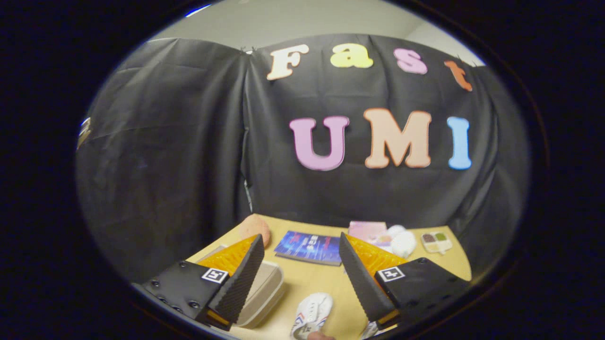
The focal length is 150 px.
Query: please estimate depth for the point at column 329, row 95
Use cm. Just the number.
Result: 72.0
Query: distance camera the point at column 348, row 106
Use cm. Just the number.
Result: 70.4
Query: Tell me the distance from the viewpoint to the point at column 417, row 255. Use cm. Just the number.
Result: 43.4
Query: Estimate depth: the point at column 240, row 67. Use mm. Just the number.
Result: 761
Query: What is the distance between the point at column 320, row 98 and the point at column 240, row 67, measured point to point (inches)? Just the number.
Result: 27.1
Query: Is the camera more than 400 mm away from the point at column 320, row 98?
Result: yes
